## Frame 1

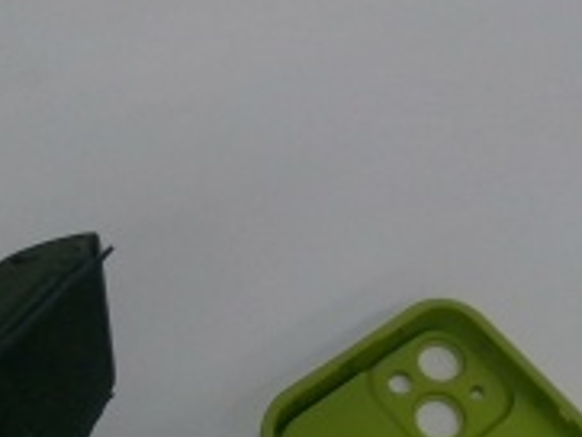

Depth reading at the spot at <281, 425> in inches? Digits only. 7.3
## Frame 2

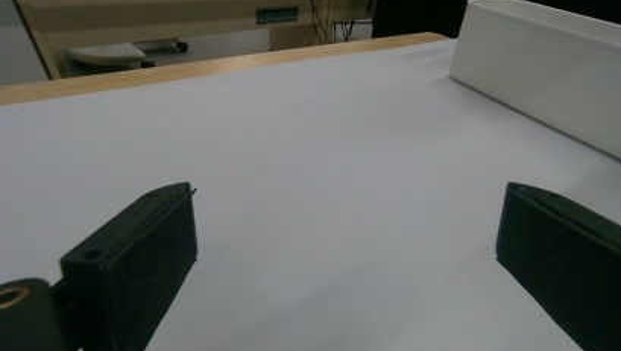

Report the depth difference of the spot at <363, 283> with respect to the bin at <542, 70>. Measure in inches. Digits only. -6.0
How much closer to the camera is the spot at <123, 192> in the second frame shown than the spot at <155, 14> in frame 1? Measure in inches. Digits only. 3.1
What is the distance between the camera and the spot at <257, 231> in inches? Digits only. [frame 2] 8.5
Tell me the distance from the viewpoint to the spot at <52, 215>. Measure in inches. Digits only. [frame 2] 8.4
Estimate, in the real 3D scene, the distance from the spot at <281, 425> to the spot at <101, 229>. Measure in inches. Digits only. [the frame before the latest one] 3.6
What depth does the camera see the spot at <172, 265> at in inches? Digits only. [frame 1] 8.8
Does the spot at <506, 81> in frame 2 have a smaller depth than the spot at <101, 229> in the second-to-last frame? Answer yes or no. no
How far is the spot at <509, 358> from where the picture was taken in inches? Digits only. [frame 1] 7.7
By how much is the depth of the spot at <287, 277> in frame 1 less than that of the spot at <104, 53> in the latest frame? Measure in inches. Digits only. 55.8
